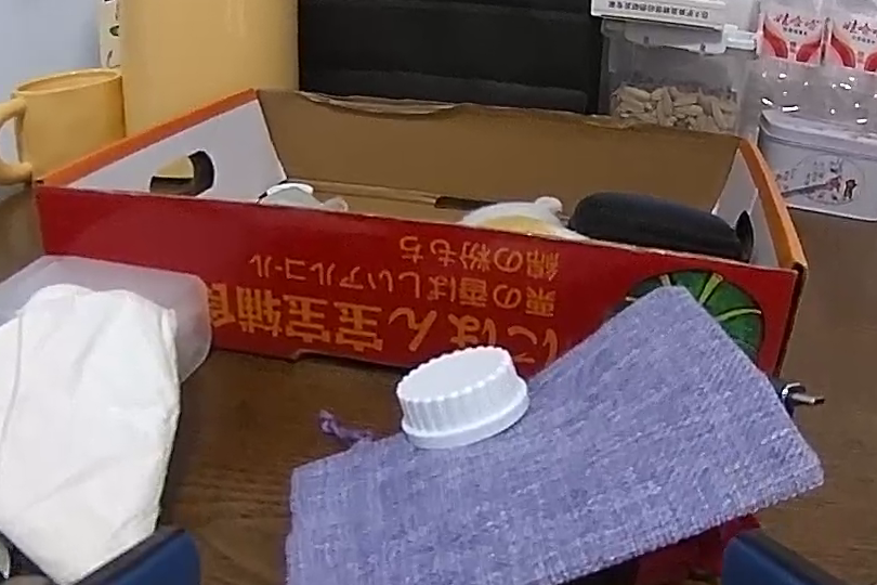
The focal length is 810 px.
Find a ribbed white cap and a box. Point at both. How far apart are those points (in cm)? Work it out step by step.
Ribbed white cap: pixel (465, 398), depth ≈ 23.6 cm
Box: pixel (381, 281), depth ≈ 30.2 cm
Gap in the image plane ≈ 5.0 cm
Depth gap = 30.2 - 23.6 = 6.6 cm
Distance = √(gap in the image plane² + depth gap²) = √(5.0² + 6.6²) = 8.3 cm
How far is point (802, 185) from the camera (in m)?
0.567
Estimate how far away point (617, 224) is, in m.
0.330
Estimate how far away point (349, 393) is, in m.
0.313
